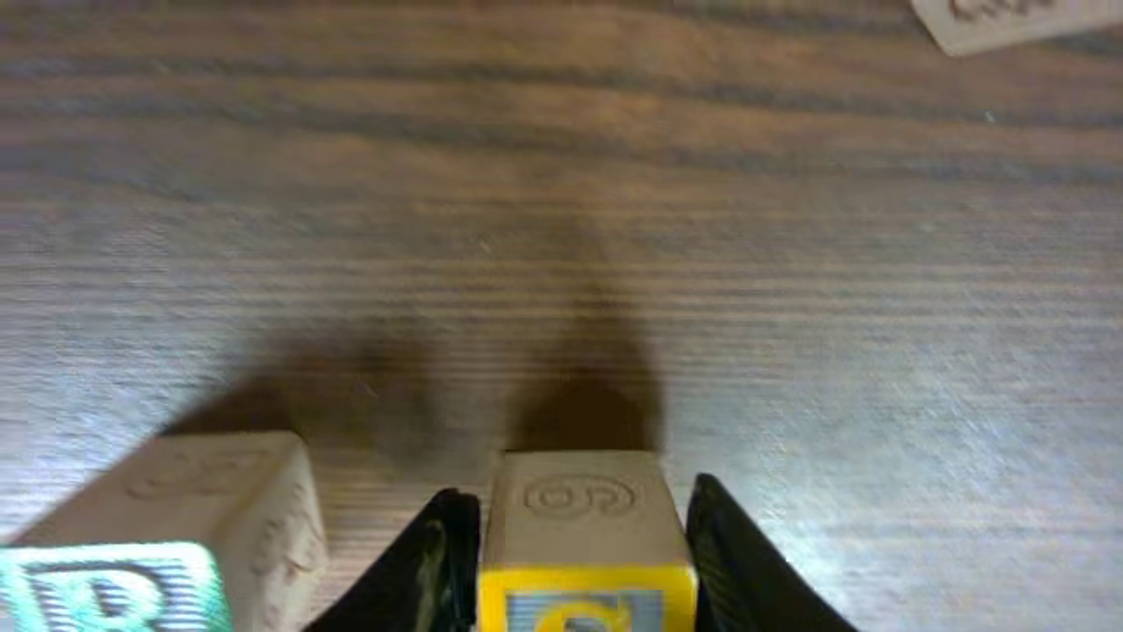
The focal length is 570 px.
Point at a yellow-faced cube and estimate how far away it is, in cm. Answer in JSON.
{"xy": [586, 553], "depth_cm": 7.6}
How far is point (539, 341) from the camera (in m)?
0.100
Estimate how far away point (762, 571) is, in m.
0.068
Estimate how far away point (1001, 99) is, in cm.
8.9
